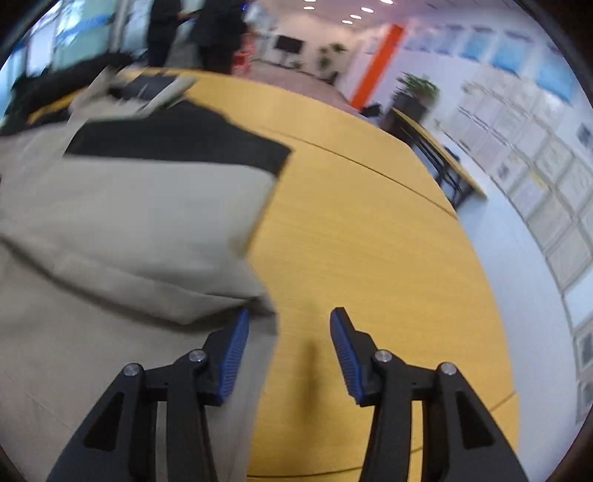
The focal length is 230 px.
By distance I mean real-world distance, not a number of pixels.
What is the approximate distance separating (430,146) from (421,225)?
1.72m

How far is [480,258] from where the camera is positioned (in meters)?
1.11

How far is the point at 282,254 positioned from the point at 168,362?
0.11m

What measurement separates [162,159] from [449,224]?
0.47 metres

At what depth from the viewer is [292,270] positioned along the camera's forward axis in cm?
17.1

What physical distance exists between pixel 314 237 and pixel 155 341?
15.2cm

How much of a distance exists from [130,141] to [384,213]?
331mm

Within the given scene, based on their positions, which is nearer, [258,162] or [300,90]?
[258,162]

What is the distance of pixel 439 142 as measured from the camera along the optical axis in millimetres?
1676

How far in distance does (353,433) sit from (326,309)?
94mm

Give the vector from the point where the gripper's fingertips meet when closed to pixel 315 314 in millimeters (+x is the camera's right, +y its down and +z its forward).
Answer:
(18, 7, 25)

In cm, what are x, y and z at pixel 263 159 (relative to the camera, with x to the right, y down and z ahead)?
(-2.8, -10.7, 23.9)

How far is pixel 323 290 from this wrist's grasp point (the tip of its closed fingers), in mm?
48

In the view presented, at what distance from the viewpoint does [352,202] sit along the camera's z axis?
0.856 ft

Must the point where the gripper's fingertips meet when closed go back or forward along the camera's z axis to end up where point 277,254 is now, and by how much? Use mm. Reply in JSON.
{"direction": "forward", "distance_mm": 46}

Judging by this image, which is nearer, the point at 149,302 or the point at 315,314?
the point at 149,302

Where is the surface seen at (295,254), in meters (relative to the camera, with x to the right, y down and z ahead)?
(0.006, 0.001, 0.181)

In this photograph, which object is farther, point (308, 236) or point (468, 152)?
point (468, 152)

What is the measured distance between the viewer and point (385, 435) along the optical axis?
4.0cm

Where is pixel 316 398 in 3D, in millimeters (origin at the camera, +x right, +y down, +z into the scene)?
(18, 90, 120)

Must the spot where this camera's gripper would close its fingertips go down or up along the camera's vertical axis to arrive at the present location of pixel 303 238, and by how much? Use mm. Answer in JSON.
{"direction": "up", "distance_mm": 49}

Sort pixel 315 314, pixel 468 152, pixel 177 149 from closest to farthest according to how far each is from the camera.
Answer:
1. pixel 315 314
2. pixel 177 149
3. pixel 468 152

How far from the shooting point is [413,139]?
1747mm

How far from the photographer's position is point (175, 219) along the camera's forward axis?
14.1cm

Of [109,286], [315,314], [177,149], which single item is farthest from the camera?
[177,149]

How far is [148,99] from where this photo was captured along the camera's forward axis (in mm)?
259

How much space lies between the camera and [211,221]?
0.502 feet
